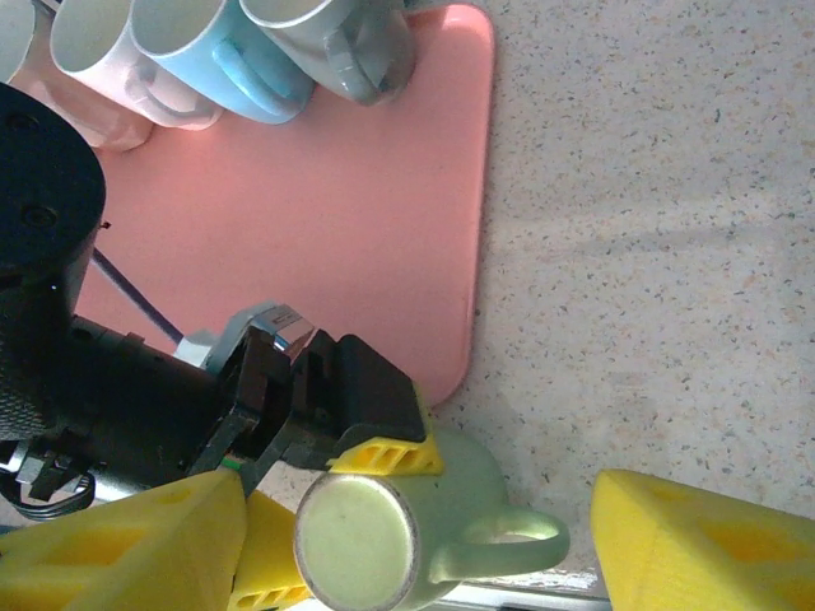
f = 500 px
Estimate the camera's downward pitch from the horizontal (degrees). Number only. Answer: 65
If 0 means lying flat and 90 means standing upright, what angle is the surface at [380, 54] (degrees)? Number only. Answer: 87
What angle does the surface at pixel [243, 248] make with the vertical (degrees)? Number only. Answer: 90
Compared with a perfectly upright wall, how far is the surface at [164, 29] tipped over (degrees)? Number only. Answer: 51
